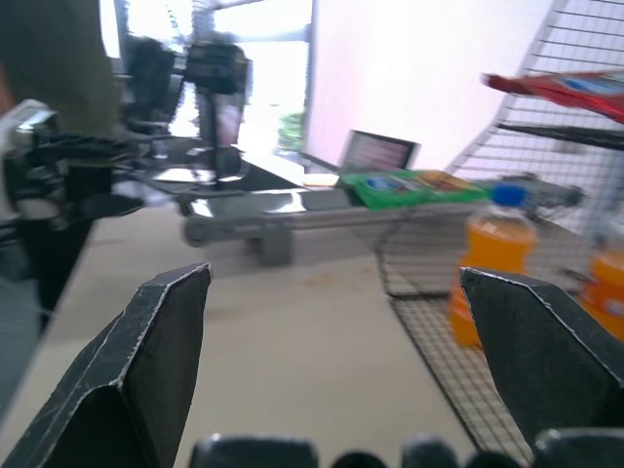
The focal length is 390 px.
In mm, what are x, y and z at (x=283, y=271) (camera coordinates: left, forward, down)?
(32, 488, 48)

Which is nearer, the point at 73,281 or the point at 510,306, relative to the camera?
the point at 510,306

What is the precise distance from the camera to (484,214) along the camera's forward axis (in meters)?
0.347

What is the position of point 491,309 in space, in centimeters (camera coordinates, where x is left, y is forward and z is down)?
(-4.3, 9.0, 1.8)

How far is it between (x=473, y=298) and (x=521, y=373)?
0.93 inches

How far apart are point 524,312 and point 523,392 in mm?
16

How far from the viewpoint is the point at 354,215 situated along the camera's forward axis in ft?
1.729

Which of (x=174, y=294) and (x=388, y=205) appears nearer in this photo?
(x=174, y=294)

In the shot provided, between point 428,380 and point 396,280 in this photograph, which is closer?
point 428,380

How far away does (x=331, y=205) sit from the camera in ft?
1.735

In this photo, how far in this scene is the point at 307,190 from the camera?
58.5 cm

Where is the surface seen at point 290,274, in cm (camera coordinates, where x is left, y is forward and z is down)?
(2.3, 48.1, 5.1)

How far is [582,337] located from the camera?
0.212ft

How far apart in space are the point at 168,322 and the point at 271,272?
41.2 centimetres

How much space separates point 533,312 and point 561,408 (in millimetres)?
17

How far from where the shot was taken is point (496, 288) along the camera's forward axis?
87mm

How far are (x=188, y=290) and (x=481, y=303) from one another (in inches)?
2.74

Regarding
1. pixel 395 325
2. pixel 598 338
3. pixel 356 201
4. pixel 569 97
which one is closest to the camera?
pixel 598 338

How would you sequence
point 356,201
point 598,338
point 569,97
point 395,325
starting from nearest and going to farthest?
point 598,338
point 569,97
point 395,325
point 356,201

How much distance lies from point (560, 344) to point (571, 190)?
2.434 ft

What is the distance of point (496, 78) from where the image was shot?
34.2cm

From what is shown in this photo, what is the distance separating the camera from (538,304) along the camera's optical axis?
7.4cm

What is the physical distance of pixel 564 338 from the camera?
0.221 feet
